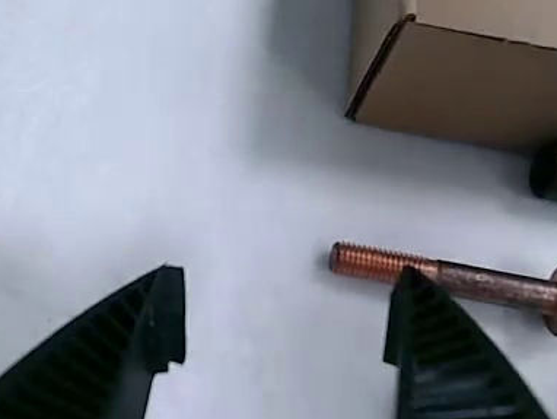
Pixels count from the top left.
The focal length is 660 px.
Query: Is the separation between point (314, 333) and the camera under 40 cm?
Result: yes
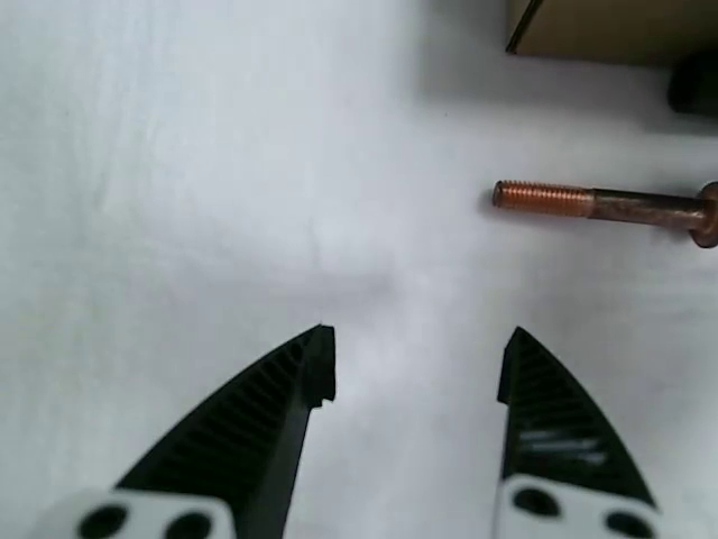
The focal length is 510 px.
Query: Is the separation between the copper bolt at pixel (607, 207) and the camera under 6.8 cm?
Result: no
